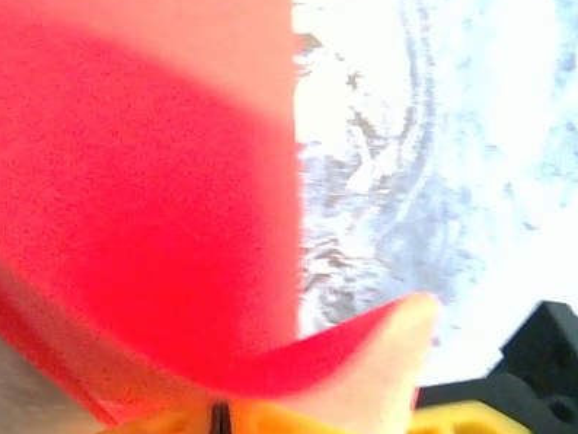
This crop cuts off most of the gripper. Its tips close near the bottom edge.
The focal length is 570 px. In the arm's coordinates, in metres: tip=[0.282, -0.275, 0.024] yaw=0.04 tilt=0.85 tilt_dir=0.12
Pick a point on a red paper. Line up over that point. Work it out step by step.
Red paper: at (102, 155)
Going straight down, the gripper lands at: (176, 400)
Gap right in the picture ≈ -0.009 m
Gap up in the picture ≈ 0.046 m
Picture right, in the arm's axes = (cos(yaw), sin(yaw)) = (cos(0.04), sin(0.04)) = (0.999, 0.040)
Picture up, in the arm's axes = (-sin(yaw), cos(yaw)) = (-0.040, 0.999)
Move = gap right × picture right + gap up × picture up = -0.009 × (0.999, 0.040) + 0.046 × (-0.040, 0.999) = (-0.011, 0.046) m
New position = tip + move = (0.282, -0.275) + (-0.011, 0.046) = (0.271, -0.229) m
Distance to move = √((-0.011)² + 0.046²) = 0.047 m
Lined up already (within 0.02 m)? 0.047 ≥ 0.02, so no
